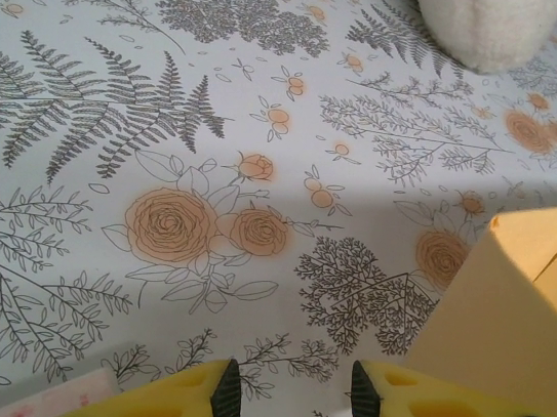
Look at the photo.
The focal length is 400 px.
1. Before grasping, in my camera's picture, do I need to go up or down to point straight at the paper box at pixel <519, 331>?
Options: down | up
up
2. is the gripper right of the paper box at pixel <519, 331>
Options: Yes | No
No
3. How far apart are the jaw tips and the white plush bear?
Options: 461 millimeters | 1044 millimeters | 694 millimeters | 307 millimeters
307 millimeters
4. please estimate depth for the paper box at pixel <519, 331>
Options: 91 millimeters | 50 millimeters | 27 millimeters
91 millimeters
